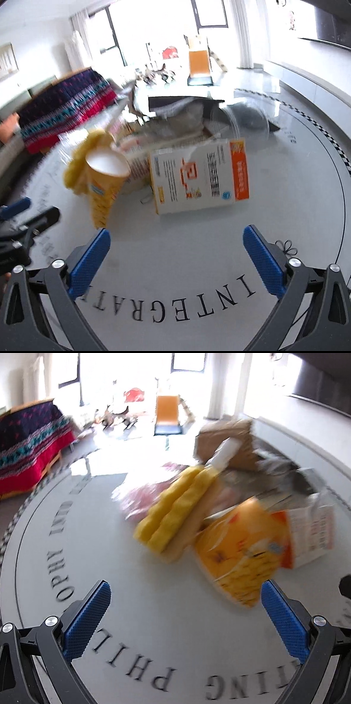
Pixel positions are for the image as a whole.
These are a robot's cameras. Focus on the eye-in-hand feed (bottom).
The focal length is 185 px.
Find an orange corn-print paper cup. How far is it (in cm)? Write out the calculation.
Position in the image: (242, 562)
Edges: (217, 585), (265, 508)
Apparent size = √((265 − 217)² + (585 − 508)²) = 91 px
Physical size ≈ 8.6 cm
Distance = focal length × physical size ÷ apparent size = 185 × 8.6 ÷ 91 = 17.5 cm
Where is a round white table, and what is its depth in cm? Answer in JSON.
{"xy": [156, 631], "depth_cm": 14.9}
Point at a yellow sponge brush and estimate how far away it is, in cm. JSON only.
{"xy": [176, 512], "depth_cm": 17.1}
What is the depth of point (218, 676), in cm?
12.2
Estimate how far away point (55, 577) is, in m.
0.170
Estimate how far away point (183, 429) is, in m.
2.247
